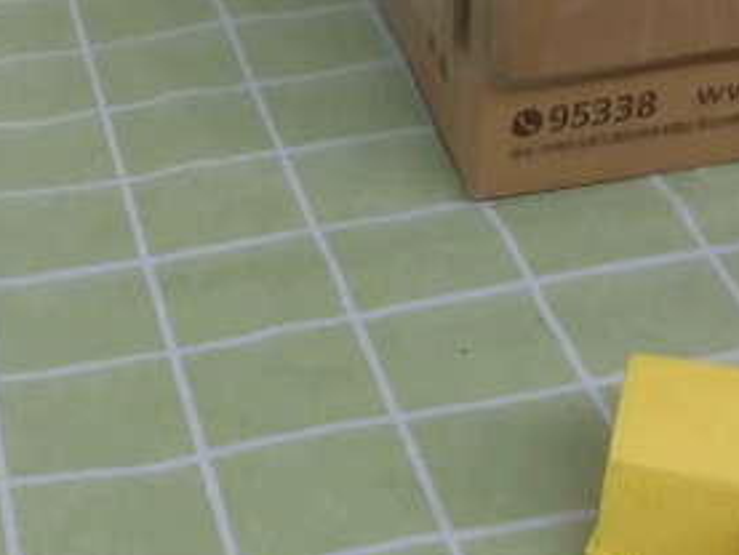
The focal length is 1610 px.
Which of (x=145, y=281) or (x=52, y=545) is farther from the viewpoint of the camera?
(x=145, y=281)

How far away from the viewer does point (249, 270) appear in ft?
1.505

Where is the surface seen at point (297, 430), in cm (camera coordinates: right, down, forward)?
(-1.8, 3.9, 40.6)

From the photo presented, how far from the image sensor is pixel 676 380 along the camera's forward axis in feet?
1.197

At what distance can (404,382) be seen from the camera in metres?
0.420

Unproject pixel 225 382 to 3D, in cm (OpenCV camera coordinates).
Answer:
(-3.8, 2.8, 42.1)

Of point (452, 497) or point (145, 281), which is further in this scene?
point (145, 281)

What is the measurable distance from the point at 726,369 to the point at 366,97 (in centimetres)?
19.8

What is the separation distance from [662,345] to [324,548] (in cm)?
11.3

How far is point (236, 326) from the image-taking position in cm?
43.8

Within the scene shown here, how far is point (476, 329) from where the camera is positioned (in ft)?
1.432

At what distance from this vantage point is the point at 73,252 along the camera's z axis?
0.467m

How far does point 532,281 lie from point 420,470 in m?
0.080

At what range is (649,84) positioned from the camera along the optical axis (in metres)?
0.462

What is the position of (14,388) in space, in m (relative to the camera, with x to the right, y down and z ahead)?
(-0.094, 0.029, 0.419)

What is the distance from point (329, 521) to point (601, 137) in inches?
6.04

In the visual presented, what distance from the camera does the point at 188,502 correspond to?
38.6 centimetres

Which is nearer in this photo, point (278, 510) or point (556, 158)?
point (278, 510)

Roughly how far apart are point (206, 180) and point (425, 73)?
77mm

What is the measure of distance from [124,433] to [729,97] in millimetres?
198

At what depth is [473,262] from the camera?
459mm
